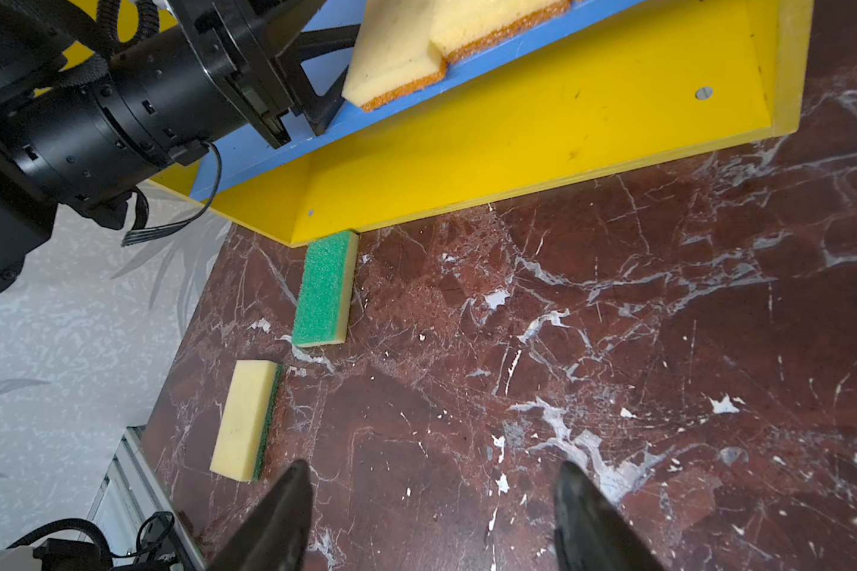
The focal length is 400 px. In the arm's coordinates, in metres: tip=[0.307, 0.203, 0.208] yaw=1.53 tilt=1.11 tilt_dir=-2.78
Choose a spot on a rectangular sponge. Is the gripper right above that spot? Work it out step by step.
Rectangular sponge: at (249, 411)
Where the gripper would land: (632, 480)
Error right in the picture ≈ -0.377 m
Error up in the picture ≈ 0.068 m
Picture right, in the arm's axes = (cos(yaw), sin(yaw)) = (cos(1.53), sin(1.53)) = (0.041, 0.999)
Picture up, in the arm's axes = (-sin(yaw), cos(yaw)) = (-0.999, 0.041)
Move = error right · picture right + error up · picture up = -0.377 · (0.041, 0.999) + 0.068 · (-0.999, 0.041) = (-0.083, -0.374) m
Target = tip + move = (0.307, 0.203) + (-0.083, -0.374) = (0.224, -0.171) m
Length of the move = √((-0.083)² + (-0.374)²) = 0.383 m
Lined up (within 0.02 m)? 0.383 ≥ 0.02, so no
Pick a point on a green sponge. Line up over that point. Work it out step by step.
Green sponge: at (329, 269)
Where the gripper would land: (632, 480)
Error right in the picture ≈ -0.263 m
Error up in the picture ≈ 0.196 m
Picture right, in the arm's axes = (cos(yaw), sin(yaw)) = (cos(1.53), sin(1.53)) = (0.041, 0.999)
Picture up, in the arm's axes = (-sin(yaw), cos(yaw)) = (-0.999, 0.041)
Move = error right · picture right + error up · picture up = -0.263 · (0.041, 0.999) + 0.196 · (-0.999, 0.041) = (-0.207, -0.255) m
Target = tip + move = (0.307, 0.203) + (-0.207, -0.255) = (0.100, -0.052) m
Length of the move = √((-0.207)² + (-0.255)²) = 0.328 m
Lined up before the move (within 0.02 m)? 0.328 ≥ 0.02, so no
